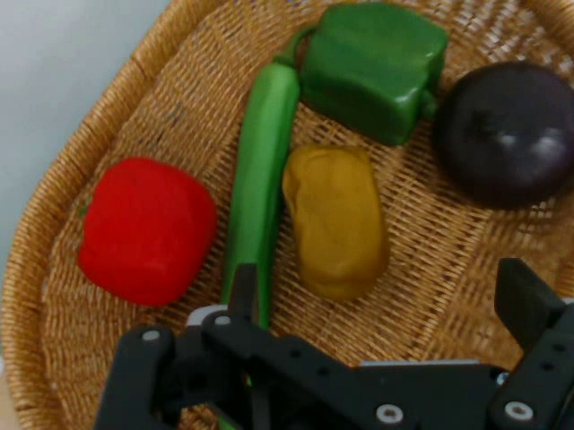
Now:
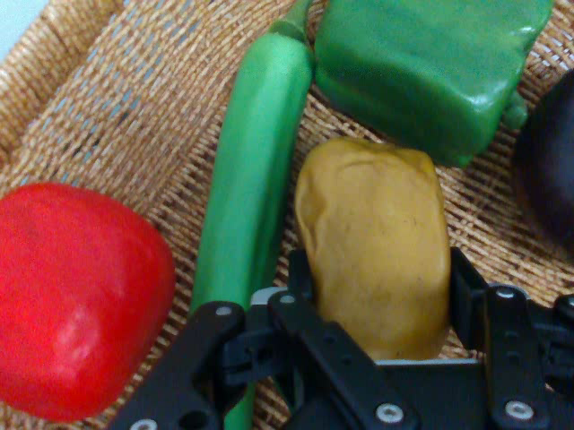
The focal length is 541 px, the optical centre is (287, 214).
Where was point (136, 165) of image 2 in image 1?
[185, 152]
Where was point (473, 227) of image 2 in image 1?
[413, 185]
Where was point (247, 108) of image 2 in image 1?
[258, 111]
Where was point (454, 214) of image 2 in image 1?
[399, 177]
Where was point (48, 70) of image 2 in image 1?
[135, 90]
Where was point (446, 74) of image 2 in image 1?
[380, 85]
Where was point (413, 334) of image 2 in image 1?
[362, 237]
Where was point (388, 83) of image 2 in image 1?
[347, 92]
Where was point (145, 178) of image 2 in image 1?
[191, 161]
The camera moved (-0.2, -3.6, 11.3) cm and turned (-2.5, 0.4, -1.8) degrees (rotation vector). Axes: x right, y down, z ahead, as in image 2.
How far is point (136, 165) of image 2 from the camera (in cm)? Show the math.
In image 1: (185, 152)
Lens distortion: small
With the camera's turn undone = (185, 152) rotated by (2.5, -0.4, 1.8) degrees = (183, 125)
Shift in x = 183 - 136 = 47 px
Pixels from centre = 183 - 287 = -104 px
Depth = (focal length * move right - pixels from centre * move ahead) / shift = (541 * (-0.2) - (-104) * 11.3) / 47 = (-108.2 - (-1175.2)) / 47 = 1067 / 47 = 22.7 cm
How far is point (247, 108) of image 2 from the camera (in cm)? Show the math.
In image 1: (258, 111)
Lens distortion: small
With the camera's turn undone = (258, 111) rotated by (2.5, -0.4, 1.8) degrees = (258, 85)
Shift in y = 85 - 108 = -23 px
Pixels from centre = 85 - 214 = -129 px
Depth = (focal length * move down - pixels from centre * move ahead) / shift = (541 * (-3.6) - (-129) * 11.3) / (-23) = (-1947.6 - (-1457.7)) / (-23) = -489.9 / (-23) = 21.3 cm
